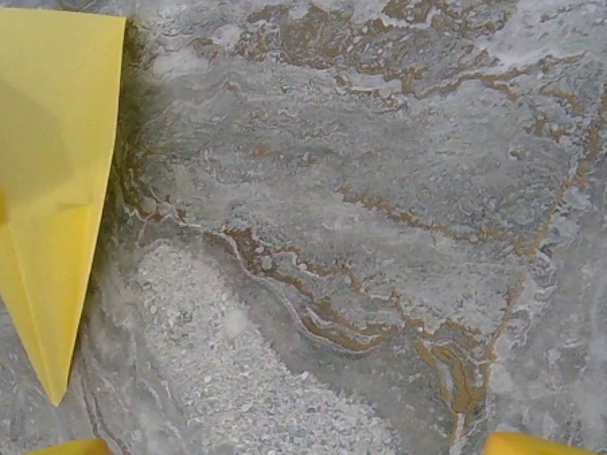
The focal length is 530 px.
Q1. How far from the camera would you say the plane seen at (42, 168) is? Round it.
A1. 27 centimeters.

Q2. How far from the camera would you say the surface at (156, 38) is? Round it.
A2. 28 centimeters.

Q3. How far from the camera would you say the surface at (606, 388) is? Round it.
A3. 15 centimeters.

Q4. How far from the camera would you say the surface at (288, 89) is? Round it.
A4. 23 centimeters.

Q5. How far from the camera would you say the surface at (308, 53) is? Round it.
A5. 23 centimeters.

